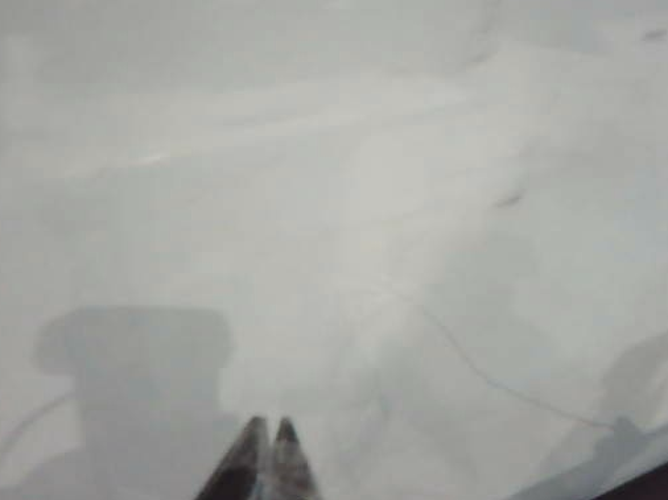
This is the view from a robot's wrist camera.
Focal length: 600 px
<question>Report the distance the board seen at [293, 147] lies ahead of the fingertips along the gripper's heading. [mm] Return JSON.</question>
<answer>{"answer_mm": 175}</answer>
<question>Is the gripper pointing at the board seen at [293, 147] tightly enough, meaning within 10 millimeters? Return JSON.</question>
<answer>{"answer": false}</answer>
